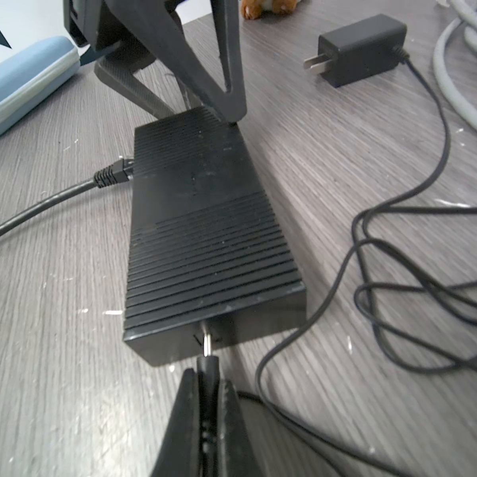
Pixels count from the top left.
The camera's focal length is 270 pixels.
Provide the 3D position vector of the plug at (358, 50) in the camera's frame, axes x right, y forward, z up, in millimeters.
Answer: (98, 187, 125)
